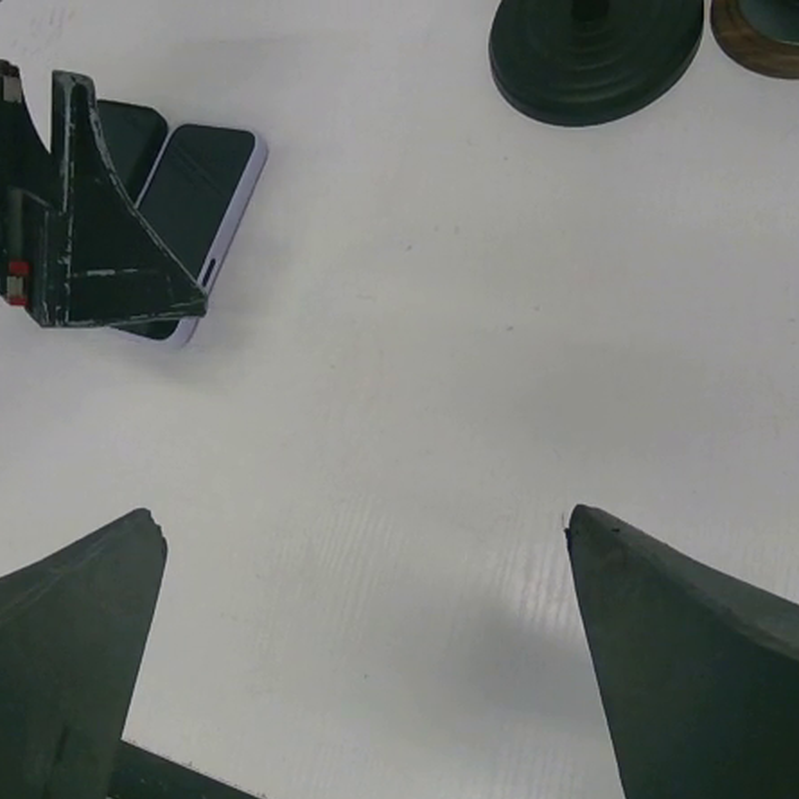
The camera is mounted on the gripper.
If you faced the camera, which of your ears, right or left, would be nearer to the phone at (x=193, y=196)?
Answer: right
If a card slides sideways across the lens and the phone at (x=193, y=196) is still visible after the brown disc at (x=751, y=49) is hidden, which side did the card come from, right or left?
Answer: right
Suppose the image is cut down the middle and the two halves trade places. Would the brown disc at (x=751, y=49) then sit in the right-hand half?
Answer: no
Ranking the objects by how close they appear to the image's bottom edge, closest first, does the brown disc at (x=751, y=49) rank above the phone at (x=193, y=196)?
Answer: no
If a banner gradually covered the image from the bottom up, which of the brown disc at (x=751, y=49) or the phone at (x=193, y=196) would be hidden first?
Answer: the phone
